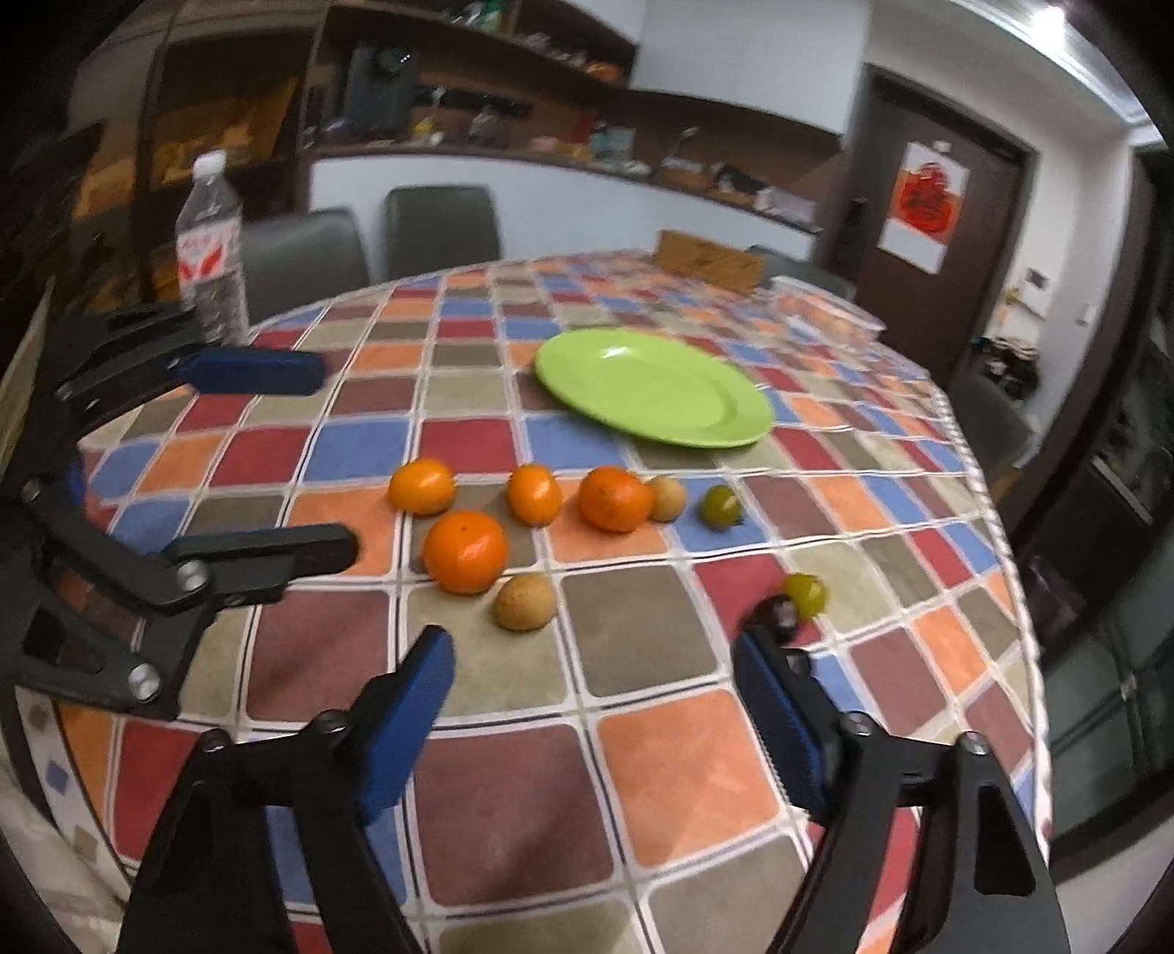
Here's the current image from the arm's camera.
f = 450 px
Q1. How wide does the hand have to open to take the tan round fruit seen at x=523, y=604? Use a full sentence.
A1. The width of the tan round fruit seen at x=523, y=604 is 1.1 in.

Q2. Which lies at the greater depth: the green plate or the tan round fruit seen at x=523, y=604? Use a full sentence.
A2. Given the green plate and the tan round fruit seen at x=523, y=604, the farther one from the lens is the green plate.

